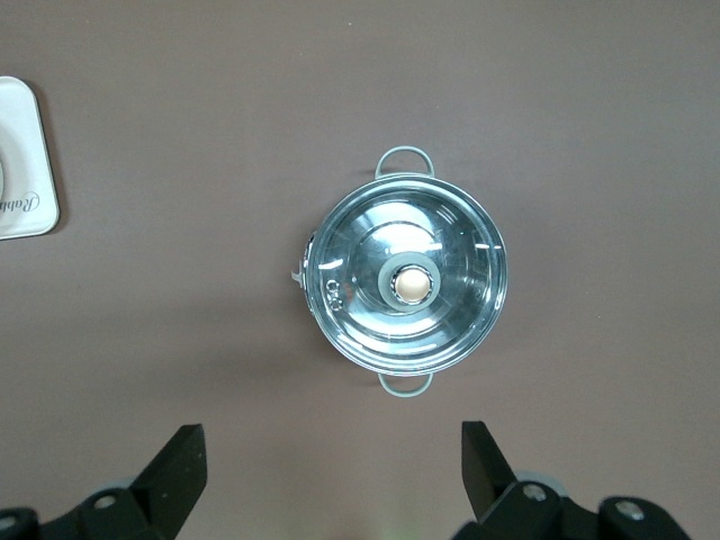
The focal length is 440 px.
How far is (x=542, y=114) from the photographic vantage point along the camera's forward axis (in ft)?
2.07

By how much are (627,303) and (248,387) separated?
597 mm

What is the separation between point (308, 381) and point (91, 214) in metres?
0.41

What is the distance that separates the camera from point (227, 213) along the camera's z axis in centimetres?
63.7

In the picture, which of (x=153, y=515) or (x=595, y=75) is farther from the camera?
(x=595, y=75)

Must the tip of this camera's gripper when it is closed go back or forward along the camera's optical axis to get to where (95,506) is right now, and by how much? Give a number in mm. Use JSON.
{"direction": "back", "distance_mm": 63}

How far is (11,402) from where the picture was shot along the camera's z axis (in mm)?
661

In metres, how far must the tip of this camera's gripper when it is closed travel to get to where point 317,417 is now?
0.54

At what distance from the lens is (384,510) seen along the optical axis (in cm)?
69.5

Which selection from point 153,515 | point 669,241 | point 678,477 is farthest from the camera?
point 678,477

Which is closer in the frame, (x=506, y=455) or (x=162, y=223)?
(x=162, y=223)

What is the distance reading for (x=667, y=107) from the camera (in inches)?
24.85

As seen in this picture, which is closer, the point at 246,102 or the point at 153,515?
the point at 153,515

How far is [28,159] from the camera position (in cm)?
61.3

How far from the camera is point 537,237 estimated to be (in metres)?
0.65

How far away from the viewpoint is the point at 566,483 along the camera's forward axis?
0.70 meters

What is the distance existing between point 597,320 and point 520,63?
40.0cm

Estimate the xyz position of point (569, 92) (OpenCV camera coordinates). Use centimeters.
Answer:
(30.0, -26.0, 62.7)

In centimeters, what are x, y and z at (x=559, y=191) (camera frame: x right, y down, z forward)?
(29.2, -11.9, 64.3)

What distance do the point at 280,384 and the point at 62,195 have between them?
423 mm

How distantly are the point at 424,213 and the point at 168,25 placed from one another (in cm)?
44.6

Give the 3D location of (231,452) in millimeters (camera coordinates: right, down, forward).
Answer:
(-206, 284, 679)

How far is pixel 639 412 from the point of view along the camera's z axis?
68.5cm

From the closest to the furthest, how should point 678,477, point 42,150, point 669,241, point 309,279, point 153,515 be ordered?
point 153,515, point 309,279, point 42,150, point 669,241, point 678,477

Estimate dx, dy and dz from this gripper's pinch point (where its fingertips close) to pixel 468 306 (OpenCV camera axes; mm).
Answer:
(148, -14, 403)

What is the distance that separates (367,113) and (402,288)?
0.966 ft

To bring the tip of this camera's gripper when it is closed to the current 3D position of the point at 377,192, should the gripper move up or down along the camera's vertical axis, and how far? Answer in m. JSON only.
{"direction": "up", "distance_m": 0.154}
